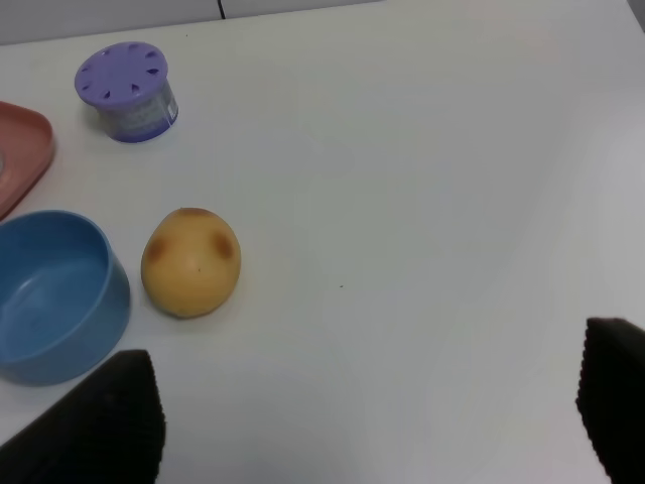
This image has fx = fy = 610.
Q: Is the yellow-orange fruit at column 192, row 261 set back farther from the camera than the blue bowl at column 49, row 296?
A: no
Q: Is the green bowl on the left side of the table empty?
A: The bowl on the left is blue rather than green, and it looks empty.
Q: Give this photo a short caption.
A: Tabletop items seen from a gripper
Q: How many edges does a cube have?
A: A cube has twelve edges.
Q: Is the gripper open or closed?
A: The gripper is open, with its two dark fingers far apart.
